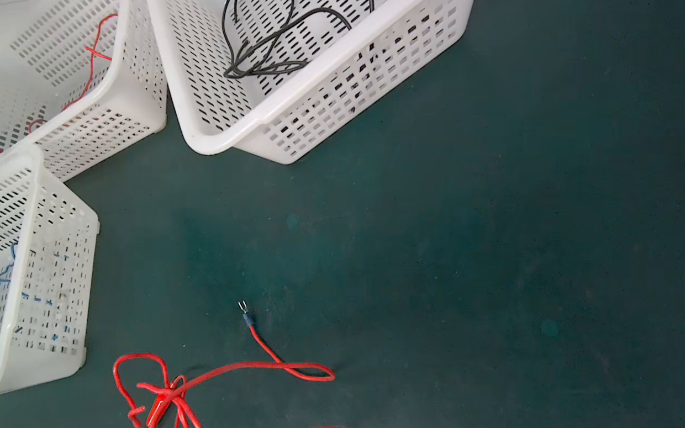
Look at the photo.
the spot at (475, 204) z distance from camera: 28.6 centimeters
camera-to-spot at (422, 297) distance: 27.6 centimeters
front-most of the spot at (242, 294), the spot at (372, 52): the spot at (372, 52)
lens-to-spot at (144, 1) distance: 43.7 centimeters
